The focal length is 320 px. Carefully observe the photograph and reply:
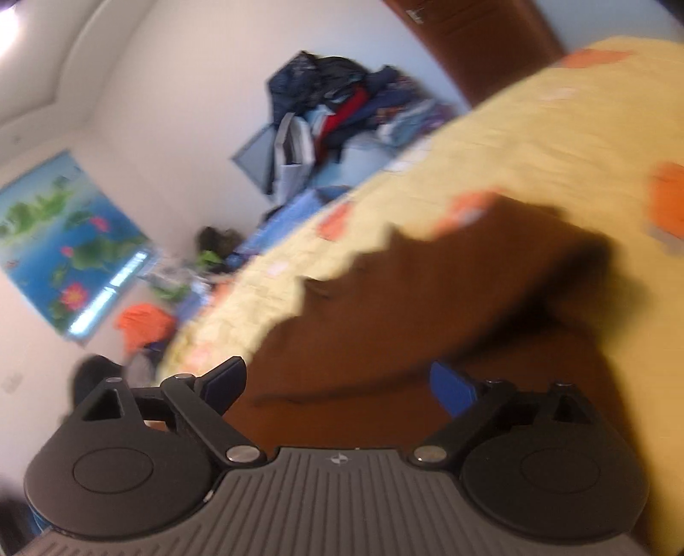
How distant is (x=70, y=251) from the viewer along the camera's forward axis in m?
1.752

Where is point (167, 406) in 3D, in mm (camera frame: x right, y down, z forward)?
(-48, 33, 76)

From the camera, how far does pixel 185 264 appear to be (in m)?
2.392

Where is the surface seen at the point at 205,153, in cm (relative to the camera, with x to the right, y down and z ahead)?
(-114.2, -115.0, 235.8)

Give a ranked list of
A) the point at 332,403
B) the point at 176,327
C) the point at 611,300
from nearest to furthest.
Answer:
the point at 611,300, the point at 332,403, the point at 176,327

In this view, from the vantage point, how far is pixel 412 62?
1737mm

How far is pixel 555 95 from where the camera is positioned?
349 mm

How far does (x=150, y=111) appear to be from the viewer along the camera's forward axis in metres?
2.112

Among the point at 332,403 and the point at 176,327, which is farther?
the point at 176,327

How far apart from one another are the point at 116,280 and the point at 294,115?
1.778m

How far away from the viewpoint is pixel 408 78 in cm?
179.5

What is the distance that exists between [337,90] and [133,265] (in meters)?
2.010

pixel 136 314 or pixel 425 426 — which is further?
pixel 136 314

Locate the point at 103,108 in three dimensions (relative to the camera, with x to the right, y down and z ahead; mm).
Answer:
(-2309, -1755, 2064)

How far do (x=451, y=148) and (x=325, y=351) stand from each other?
1.323ft

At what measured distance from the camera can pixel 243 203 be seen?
8.646 ft

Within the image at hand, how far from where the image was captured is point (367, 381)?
0.236 metres

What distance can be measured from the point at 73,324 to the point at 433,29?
10.463 ft

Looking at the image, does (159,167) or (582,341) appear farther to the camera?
(159,167)

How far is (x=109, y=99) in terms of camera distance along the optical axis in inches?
79.19

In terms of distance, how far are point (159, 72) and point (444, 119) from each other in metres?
2.316

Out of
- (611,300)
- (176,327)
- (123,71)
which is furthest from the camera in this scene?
(123,71)

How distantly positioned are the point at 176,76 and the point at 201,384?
2855 mm
